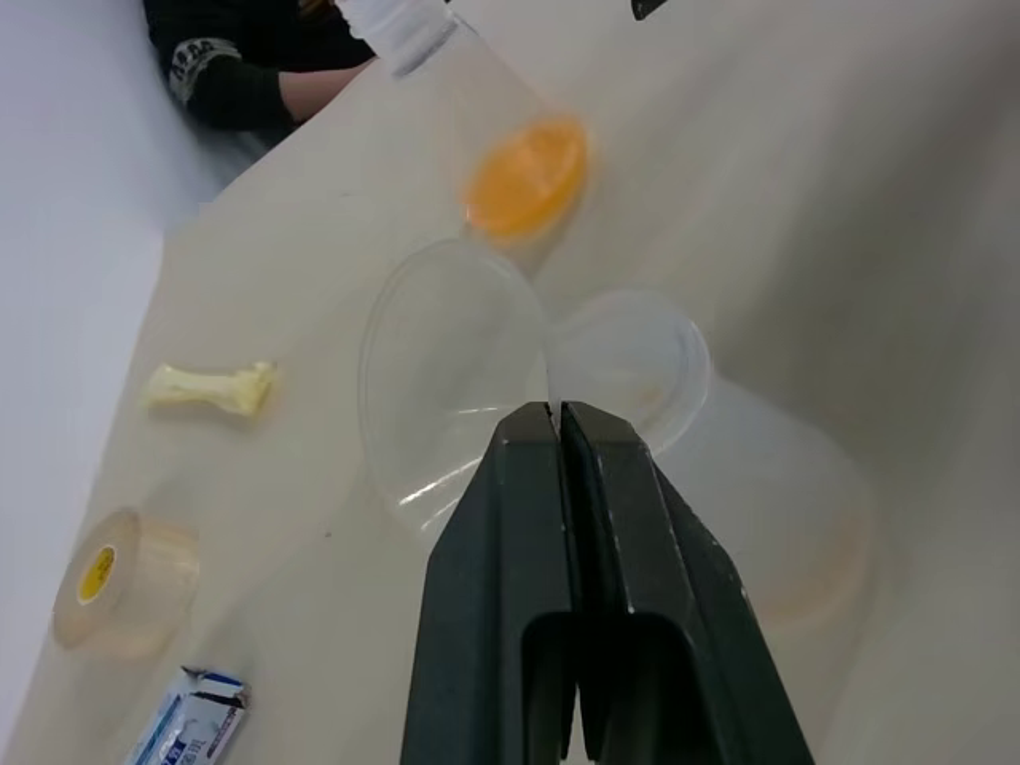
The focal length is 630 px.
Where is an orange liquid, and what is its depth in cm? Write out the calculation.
Location: (544, 187)
Edges: (480, 229), (582, 127)
Apparent span = √((582 - 480)² + (229 - 127)²) = 144 px
Physical span ≈ 9.5 cm
Depth = focal length · physical span / apparent span = 630 · 9.5 / 144 = 41.6 cm
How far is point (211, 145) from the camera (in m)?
0.937
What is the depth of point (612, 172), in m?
0.377
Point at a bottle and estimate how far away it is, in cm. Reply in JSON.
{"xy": [512, 152], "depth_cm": 43.2}
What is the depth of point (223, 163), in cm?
94.7
